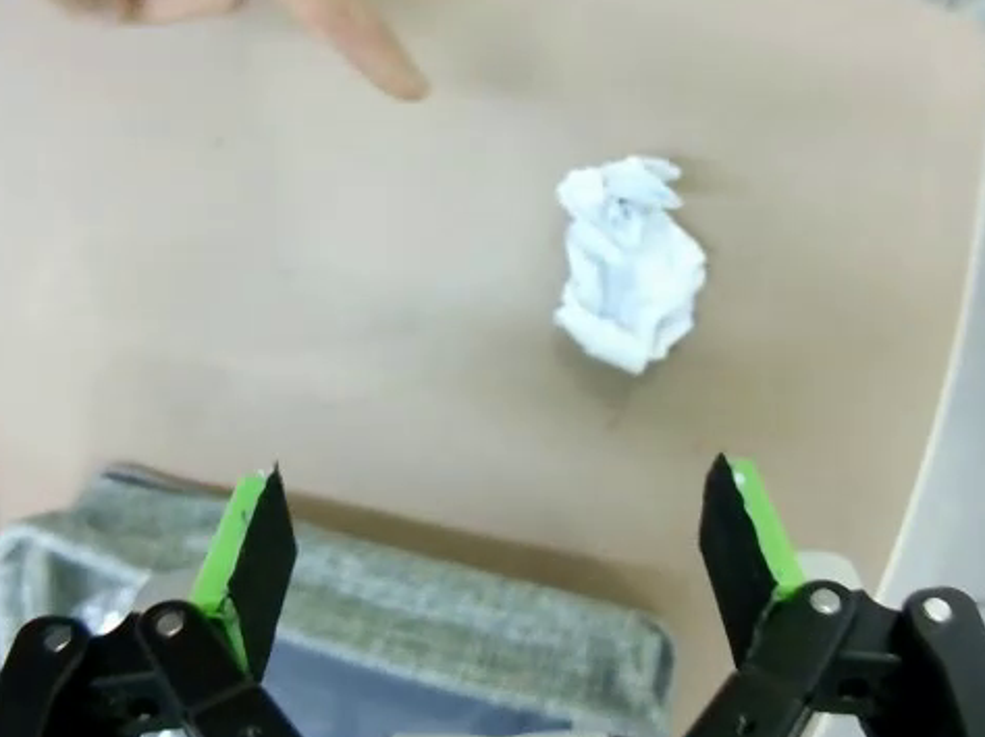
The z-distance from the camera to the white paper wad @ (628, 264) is 25.6 cm.
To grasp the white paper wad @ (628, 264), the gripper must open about 4.9 cm.
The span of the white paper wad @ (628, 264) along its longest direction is 7.6 cm.
